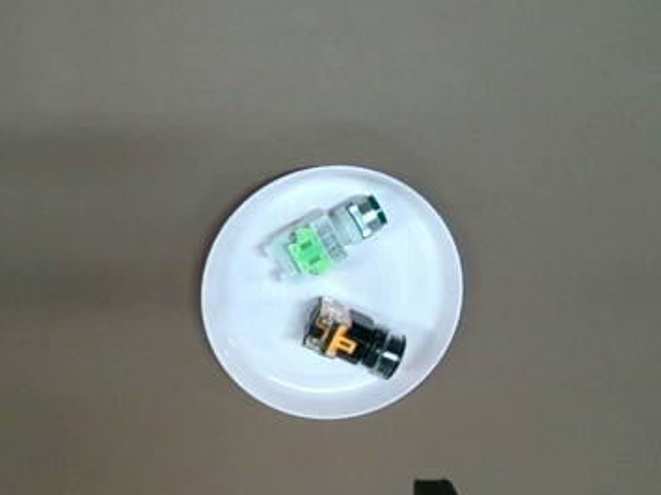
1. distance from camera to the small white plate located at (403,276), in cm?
51.5 cm
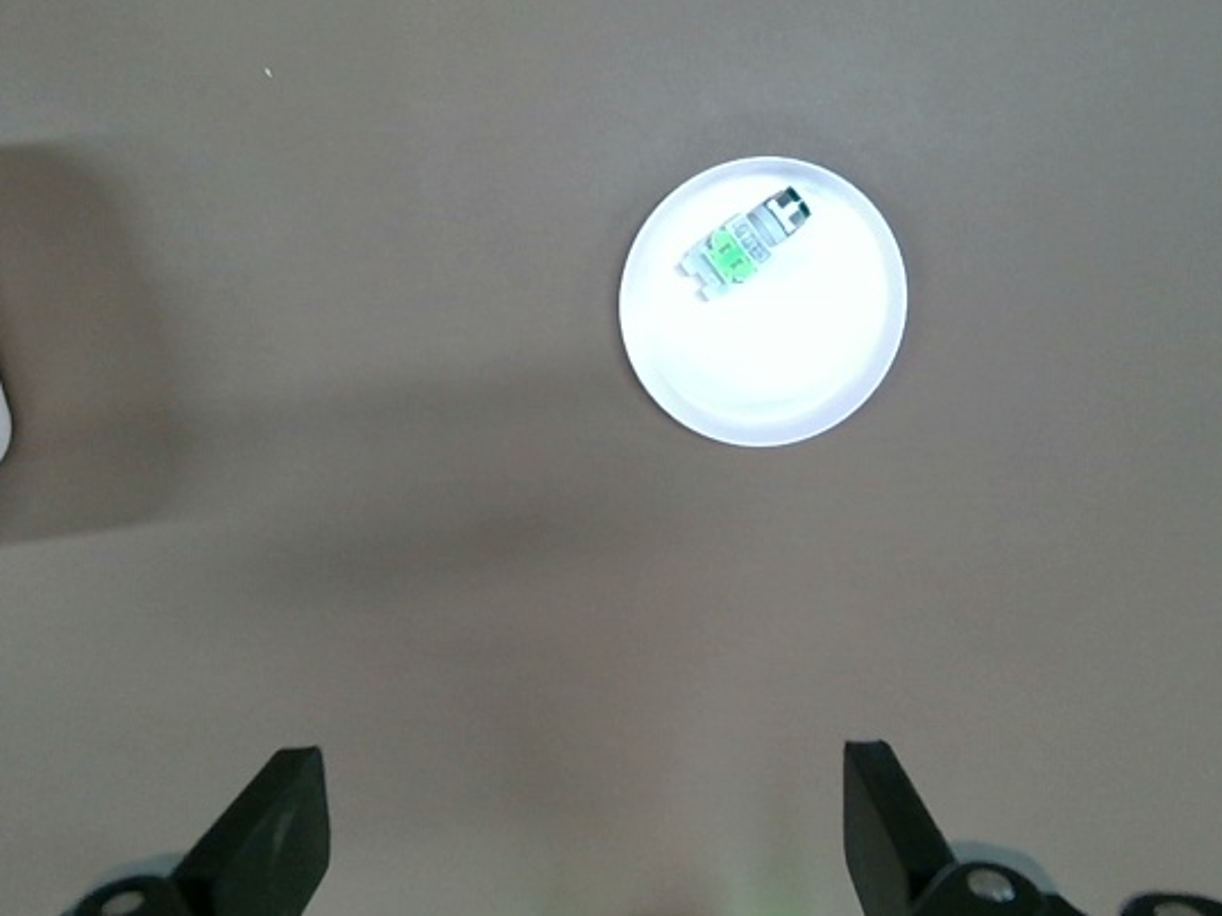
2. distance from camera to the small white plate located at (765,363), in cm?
58.3 cm
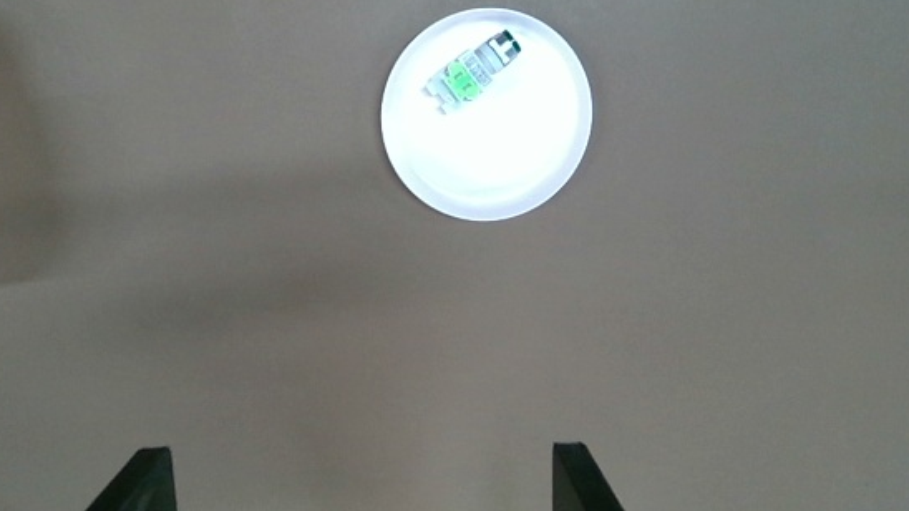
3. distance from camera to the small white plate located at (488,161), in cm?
58.2 cm
